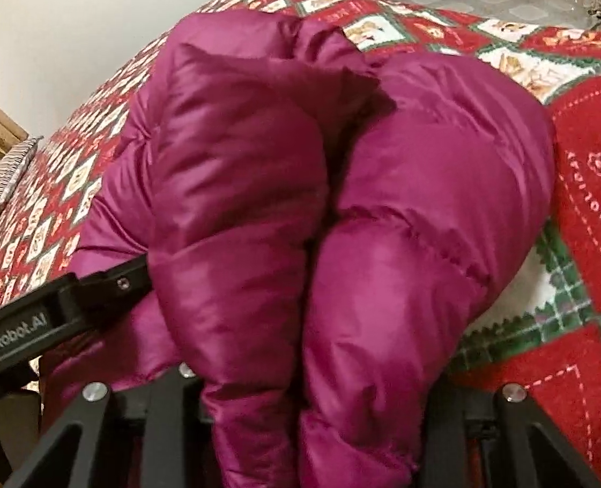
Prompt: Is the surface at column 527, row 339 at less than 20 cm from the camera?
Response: Yes.

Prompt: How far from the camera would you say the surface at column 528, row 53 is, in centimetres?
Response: 16.9 cm.

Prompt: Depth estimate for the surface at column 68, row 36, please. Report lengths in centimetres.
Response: 140.7 cm.

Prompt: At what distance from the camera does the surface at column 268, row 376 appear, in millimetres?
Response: 71 mm.

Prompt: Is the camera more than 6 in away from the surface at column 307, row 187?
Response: No.

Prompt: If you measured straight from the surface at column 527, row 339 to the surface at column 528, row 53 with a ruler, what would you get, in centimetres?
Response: 20.7 cm.

